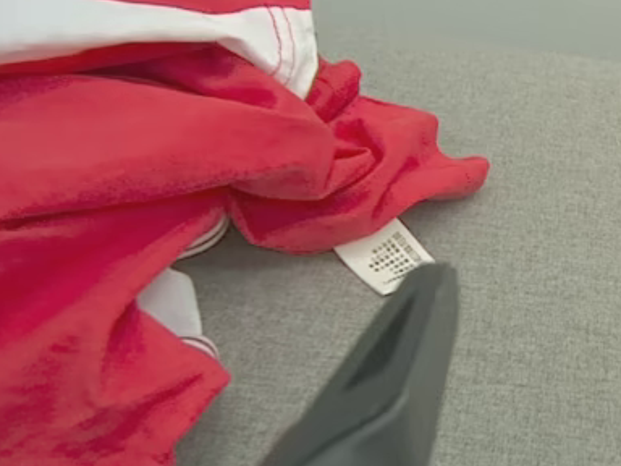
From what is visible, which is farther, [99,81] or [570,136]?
[570,136]

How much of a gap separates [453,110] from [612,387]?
0.630ft

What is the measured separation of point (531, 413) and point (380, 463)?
18.2cm

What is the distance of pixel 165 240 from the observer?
257 mm

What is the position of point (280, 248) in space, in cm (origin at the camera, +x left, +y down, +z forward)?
(0.9, 0.6, 30.3)

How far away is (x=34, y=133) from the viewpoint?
0.264 m

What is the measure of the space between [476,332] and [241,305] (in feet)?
0.266

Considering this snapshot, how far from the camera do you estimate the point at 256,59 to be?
295mm

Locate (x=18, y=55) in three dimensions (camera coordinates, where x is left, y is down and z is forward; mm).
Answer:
(87, -55, 289)

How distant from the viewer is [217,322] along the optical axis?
0.291 meters

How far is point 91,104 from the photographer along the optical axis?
11.03 inches

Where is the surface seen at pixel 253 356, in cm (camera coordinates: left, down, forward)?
(1.7, 4.0, 27.8)

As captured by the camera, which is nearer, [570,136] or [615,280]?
[615,280]

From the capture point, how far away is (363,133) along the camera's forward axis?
0.320 meters

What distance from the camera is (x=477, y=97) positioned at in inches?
16.32

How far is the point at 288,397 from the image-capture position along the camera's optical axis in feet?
0.866

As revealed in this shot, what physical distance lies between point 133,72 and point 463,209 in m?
0.129

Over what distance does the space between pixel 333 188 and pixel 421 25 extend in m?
0.548

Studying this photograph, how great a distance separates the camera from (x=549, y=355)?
10.36 inches

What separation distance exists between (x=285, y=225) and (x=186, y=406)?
87 mm
